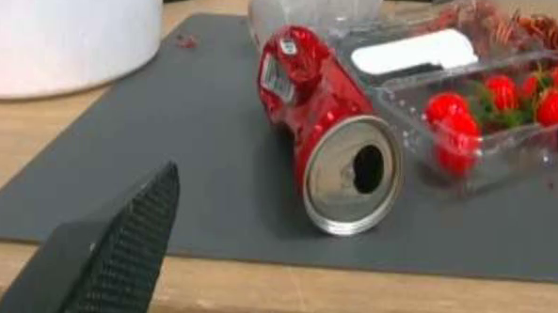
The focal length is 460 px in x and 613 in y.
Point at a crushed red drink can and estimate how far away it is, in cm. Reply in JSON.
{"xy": [347, 161], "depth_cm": 23.2}
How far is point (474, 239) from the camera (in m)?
0.246
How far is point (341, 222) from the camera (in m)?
0.241
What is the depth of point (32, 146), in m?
0.307
